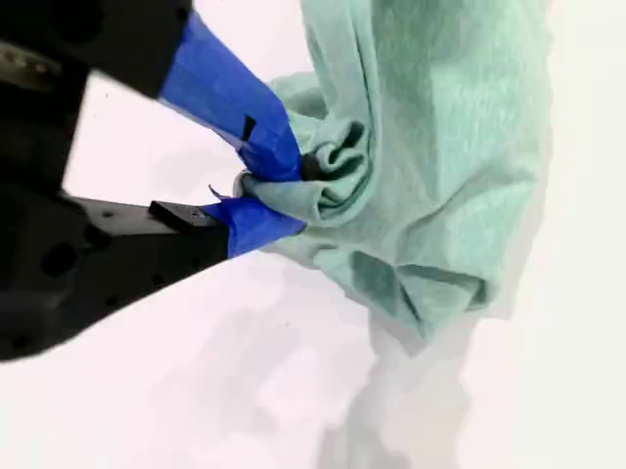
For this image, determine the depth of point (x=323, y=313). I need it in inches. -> 6.9
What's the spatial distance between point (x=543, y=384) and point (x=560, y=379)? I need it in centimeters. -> 0.5
